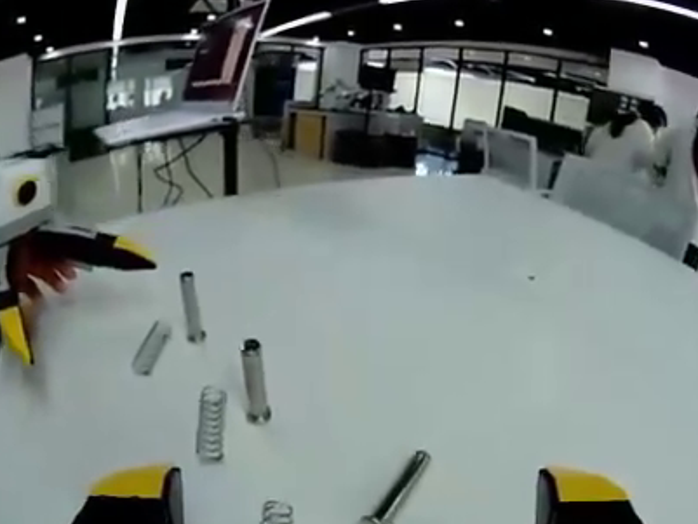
How far into the scene is the spot at pixel <536, 46>, counting from the camera? (in metres) No need to be exact.
Its depth is about 4.0 m.

How far into the scene is the spot at pixel <390, 47>, counting from the camera? (in metres) No need to be exact.
Its depth is about 5.3 m.

How far into the scene is the spot at pixel <481, 75>, counting from the camera? (in metres) No need to be exact.
Its depth is about 4.6 m.

